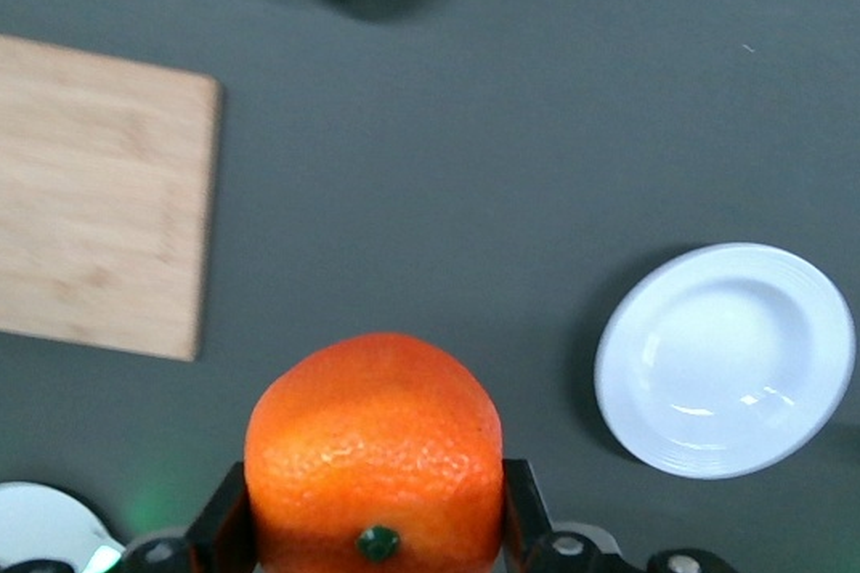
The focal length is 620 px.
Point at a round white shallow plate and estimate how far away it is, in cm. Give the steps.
Position in the image: (724, 361)
Edge pixels: (610, 430), (839, 292)
Apparent size = √((839 − 610)² + (430 − 292)²) = 267 px
Actual size ≈ 22.0 cm
Distance from the camera = focal length × actual size ÷ apparent size = 620 × 22.0 ÷ 267 = 51.1 cm
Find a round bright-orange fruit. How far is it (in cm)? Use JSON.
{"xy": [374, 475], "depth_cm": 12.6}
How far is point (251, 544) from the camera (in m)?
0.143
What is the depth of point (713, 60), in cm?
48.6
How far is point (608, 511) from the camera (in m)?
0.605
